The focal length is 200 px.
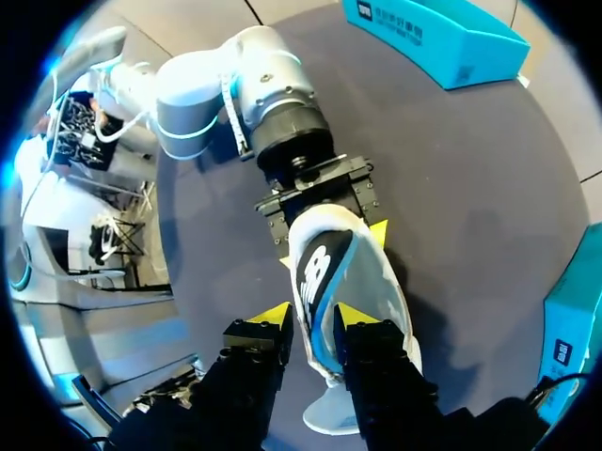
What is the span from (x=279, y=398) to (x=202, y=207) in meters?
0.365

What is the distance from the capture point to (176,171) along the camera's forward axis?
1.171ft

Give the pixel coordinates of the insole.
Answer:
(324, 343)

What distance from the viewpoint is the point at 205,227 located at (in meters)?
0.309

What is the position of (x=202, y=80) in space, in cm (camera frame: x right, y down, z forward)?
(-13.1, -17.7, 15.3)

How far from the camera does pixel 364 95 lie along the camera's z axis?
0.853 feet

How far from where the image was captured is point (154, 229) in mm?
1484

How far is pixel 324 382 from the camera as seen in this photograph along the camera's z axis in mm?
228

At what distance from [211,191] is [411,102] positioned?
371 millimetres

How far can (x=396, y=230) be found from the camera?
23.0 centimetres

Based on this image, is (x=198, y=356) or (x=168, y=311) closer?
(x=198, y=356)

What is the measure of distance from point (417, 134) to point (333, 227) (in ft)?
0.702

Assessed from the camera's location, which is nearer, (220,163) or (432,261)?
(432,261)

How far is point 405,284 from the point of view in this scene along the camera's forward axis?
0.220 m

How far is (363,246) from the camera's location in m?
0.136

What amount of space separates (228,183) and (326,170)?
7.65 inches

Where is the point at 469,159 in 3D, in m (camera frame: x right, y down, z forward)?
(0.226, -0.104, 0.208)

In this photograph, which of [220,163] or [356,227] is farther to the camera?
[220,163]
